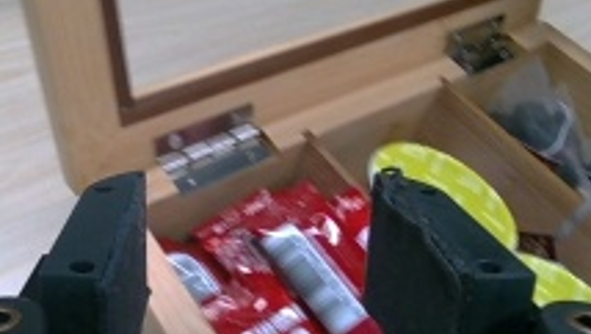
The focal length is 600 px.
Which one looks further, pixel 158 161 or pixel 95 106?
pixel 158 161

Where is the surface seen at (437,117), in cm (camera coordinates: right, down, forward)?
(5.6, -2.0, 25.2)

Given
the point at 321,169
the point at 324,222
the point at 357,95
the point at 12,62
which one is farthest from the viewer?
the point at 12,62

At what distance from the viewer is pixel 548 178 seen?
0.744 ft

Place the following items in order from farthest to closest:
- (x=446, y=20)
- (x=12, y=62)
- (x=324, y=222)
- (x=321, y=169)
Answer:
(x=12, y=62) → (x=446, y=20) → (x=321, y=169) → (x=324, y=222)

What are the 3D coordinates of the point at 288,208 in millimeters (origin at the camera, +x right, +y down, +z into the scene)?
(-3, 13, 186)

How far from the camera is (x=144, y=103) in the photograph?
0.178m

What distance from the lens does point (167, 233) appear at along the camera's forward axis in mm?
187

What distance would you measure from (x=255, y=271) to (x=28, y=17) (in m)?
0.093

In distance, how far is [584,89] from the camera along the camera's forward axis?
279mm

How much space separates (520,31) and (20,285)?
24.1 cm

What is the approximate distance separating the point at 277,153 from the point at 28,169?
0.428 feet

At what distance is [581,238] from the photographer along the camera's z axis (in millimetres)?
223

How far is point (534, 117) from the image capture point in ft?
0.821

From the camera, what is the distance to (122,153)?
17.8 cm

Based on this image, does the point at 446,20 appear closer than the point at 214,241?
No

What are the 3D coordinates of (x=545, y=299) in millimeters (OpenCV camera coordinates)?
(74, 40, 189)

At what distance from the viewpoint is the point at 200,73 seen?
19.5 cm

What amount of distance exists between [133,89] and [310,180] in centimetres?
6.7

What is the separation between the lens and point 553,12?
1.489ft

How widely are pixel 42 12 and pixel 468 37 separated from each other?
0.590 ft

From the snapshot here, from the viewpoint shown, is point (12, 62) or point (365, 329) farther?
point (12, 62)

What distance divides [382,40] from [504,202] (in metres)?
0.077
